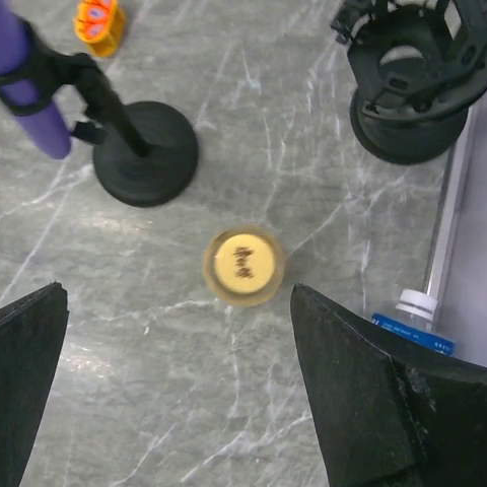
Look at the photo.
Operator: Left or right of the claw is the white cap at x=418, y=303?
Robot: right
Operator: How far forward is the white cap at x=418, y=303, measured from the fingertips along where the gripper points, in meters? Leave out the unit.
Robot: 0.103
